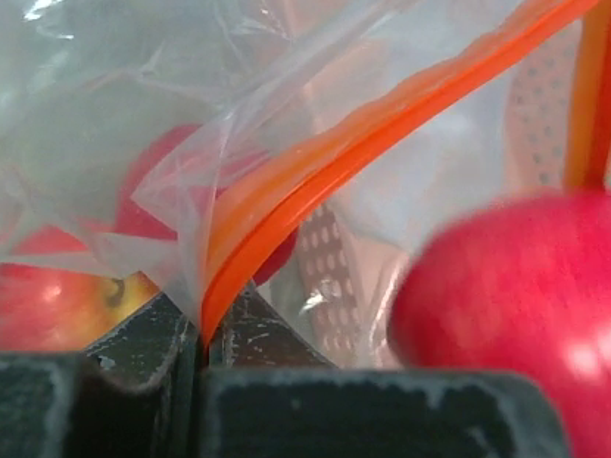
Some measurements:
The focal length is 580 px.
**Which has more distance from the camera: the zip-top bag at (68, 97) or the spot at pixel (486, 332)?**
zip-top bag at (68, 97)

**In this picture, how far from the camera is the spot at pixel (27, 46)? Answer in millimeters. Digits only.**
309

**The spot at pixel (227, 357) or the spot at pixel (473, 399), which one's closer?**
spot at pixel (473, 399)

**So how far away from us is the spot at pixel (601, 298) in this picture? Answer in millimeters. Digits only.**
103

**Tell me the distance from the camera to the spot at pixel (513, 302). Answer in millimeters. Digits only.**
109

**How far away does the spot at pixel (552, 252) sit from the point where this was shot? Answer in millimeters. Digits only.**
111

